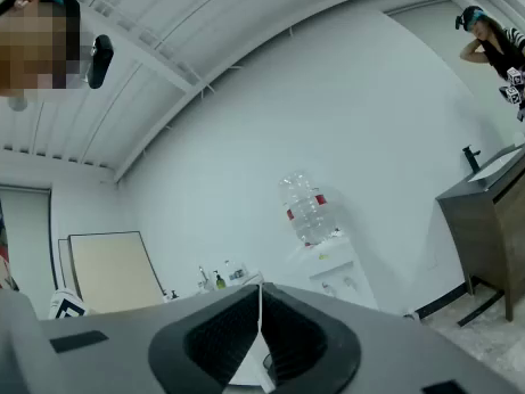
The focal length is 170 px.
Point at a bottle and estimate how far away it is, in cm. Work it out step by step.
Location: (309, 213)
Endpoints: (289, 216), (324, 198)
Apparent span = √((324 - 289)² + (216 - 198)²) = 39 px
Actual span ≈ 22.7 cm
Distance from the camera = focal length · actual span / apparent span = 170 · 22.7 / 39 = 98.9 cm
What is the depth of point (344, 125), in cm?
114.2
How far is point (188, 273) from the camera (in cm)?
165.3
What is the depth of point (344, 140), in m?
1.137
